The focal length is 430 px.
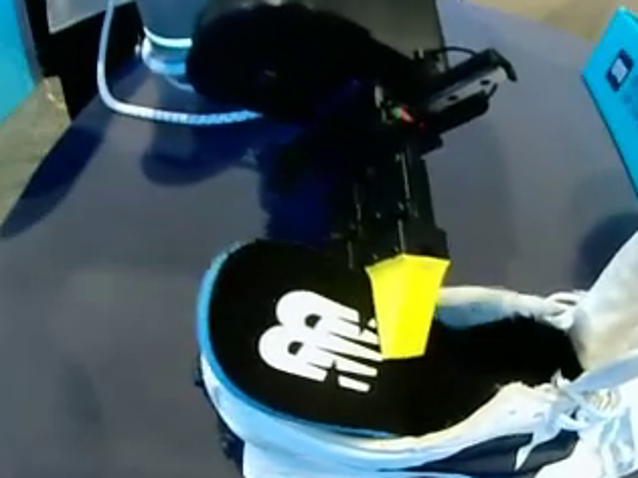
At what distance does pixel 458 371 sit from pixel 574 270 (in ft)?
0.687

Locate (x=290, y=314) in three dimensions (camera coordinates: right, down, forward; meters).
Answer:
(-0.009, 0.024, 0.136)

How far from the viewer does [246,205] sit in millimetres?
334

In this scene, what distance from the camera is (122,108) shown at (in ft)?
1.409

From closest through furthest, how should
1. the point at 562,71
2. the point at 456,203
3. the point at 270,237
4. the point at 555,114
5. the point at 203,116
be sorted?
1. the point at 270,237
2. the point at 456,203
3. the point at 203,116
4. the point at 555,114
5. the point at 562,71

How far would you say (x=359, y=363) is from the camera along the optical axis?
144mm

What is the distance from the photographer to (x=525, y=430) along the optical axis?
139mm

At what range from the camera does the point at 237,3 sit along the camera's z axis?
13.3 centimetres

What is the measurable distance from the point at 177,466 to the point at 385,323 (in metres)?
0.157

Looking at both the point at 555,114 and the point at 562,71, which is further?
the point at 562,71

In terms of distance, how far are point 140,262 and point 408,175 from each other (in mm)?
223

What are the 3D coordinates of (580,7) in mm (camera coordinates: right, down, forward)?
(977, -1080, 1390)

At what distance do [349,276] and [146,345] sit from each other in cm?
17.2

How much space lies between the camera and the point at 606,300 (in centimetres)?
14.9

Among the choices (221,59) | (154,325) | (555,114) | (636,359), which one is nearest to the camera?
(636,359)

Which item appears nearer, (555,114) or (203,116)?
(203,116)

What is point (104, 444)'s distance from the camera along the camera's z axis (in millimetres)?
218

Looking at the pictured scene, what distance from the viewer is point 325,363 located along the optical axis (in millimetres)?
137

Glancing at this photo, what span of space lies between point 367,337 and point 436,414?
0.040 meters

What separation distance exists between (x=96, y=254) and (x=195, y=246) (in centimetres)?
8.6

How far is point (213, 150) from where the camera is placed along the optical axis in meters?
0.378

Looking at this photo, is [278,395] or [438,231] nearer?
[278,395]

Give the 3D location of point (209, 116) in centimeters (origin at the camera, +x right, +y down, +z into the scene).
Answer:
(-11.2, -12.4, 40.4)
